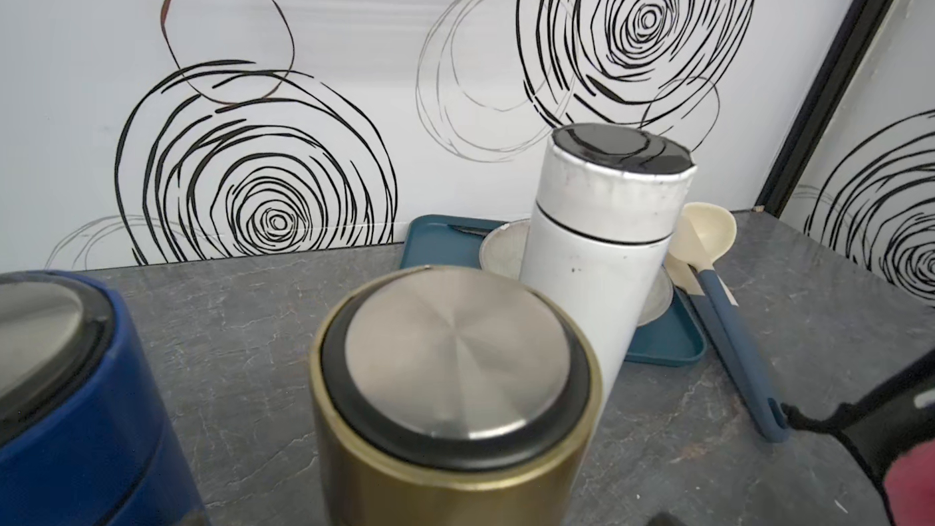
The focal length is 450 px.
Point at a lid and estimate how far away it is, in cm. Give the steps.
Pixel: (453, 358)
Edges: (323, 368), (588, 368)
Size in pixels = 588 - 323 = 265 px
Physical size: about 5.5 cm
Distance = focal length * physical size / size in pixels = 450 * 5.5 / 265 = 9.3 cm
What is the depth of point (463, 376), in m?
0.088
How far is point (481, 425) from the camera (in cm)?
8.1
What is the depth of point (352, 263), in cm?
52.0
